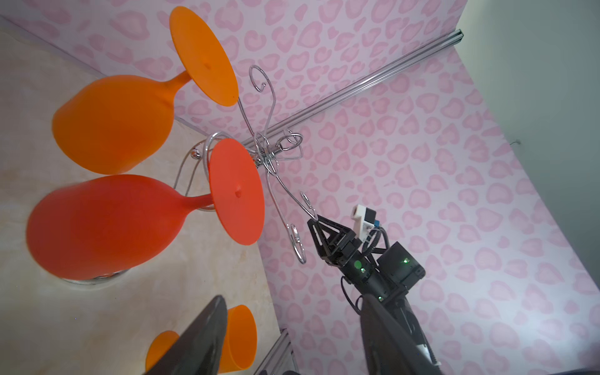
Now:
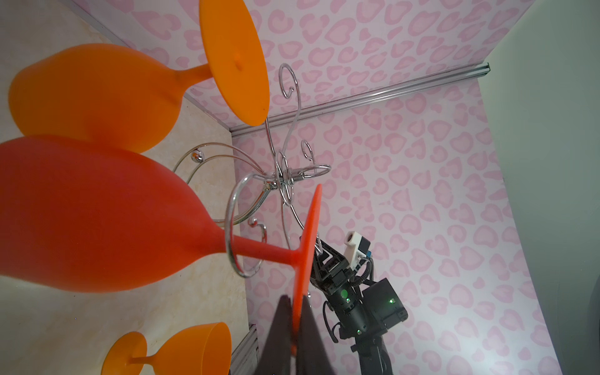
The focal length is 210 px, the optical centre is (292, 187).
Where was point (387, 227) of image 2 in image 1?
[396, 207]
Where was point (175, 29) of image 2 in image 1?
[168, 68]
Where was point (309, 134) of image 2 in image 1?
[305, 136]
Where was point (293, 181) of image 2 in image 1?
[274, 154]
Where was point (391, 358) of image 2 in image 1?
[429, 338]
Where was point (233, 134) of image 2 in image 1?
hidden
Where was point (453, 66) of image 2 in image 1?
[427, 41]
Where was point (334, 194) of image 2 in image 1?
[339, 186]
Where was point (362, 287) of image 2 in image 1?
[375, 256]
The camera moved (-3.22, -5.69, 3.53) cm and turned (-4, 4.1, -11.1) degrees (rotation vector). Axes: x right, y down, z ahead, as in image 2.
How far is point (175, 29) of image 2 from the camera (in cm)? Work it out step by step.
In image 1: (168, 68)
Lens distortion: small, but non-square pixels can throw off triangulation
Depth by eye ~ 44.5 cm
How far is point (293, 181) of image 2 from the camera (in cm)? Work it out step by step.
In image 1: (274, 154)
Lens distortion: small
Without the rotation = (274, 154) rotated by (4, -4.1, 11.1) degrees = (267, 134)
Parallax in y = 134 - 181 = -47 px
Pixels from centre = 134 - 187 = -53 px
Depth = (focal length * move down - pixels from centre * move ahead) / parallax = (210 * (-5.69) - (-53) * 3.53) / (-47) = (-1194.9 - (-187.09)) / (-47) = -1007.81 / (-47) = 21.4 cm
